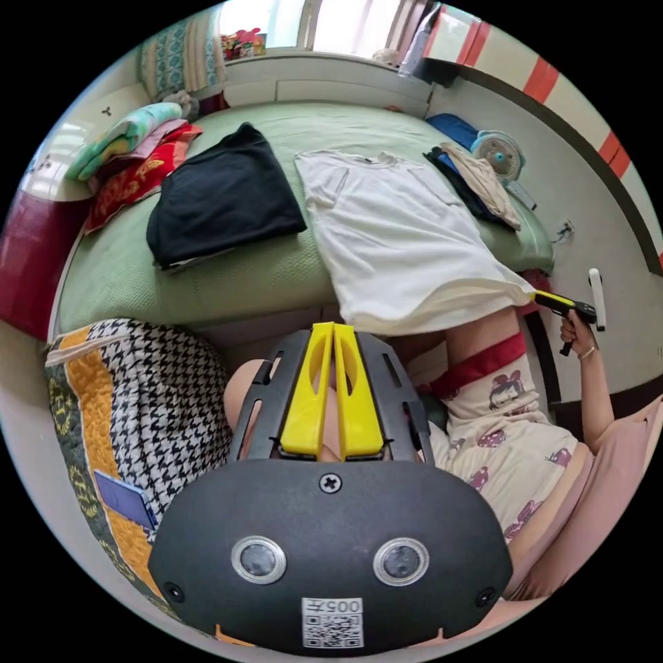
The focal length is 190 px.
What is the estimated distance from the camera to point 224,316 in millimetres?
347

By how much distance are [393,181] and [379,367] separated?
580 mm

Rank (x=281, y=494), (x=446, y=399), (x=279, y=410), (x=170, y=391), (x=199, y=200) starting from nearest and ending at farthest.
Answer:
(x=281, y=494)
(x=279, y=410)
(x=199, y=200)
(x=170, y=391)
(x=446, y=399)

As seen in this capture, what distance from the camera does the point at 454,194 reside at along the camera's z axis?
18.41 inches

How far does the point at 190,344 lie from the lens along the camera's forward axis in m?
0.408

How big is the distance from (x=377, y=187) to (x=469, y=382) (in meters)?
0.514

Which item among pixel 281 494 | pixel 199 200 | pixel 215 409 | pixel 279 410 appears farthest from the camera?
pixel 215 409

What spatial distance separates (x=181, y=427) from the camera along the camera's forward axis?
0.316 meters

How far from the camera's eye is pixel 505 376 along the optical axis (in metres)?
0.270

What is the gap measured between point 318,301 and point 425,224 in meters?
0.326

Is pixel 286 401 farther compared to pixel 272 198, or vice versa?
pixel 272 198

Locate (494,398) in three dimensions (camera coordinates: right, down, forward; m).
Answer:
(0.301, 0.119, 0.279)

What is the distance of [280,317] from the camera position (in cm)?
47.0

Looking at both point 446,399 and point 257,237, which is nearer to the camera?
point 257,237

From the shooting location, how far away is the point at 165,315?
29.0 centimetres

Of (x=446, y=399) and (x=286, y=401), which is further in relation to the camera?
(x=446, y=399)

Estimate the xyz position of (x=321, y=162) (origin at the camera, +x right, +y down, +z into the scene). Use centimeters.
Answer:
(-3.7, -48.2, 41.4)

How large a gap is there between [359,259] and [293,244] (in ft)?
0.425

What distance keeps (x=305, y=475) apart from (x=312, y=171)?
583 mm

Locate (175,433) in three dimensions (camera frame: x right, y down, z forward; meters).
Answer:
(-0.333, 0.205, 0.289)

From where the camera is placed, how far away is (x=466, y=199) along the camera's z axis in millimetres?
448

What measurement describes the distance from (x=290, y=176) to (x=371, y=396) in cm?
52.9

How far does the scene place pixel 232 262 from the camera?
1.025 feet
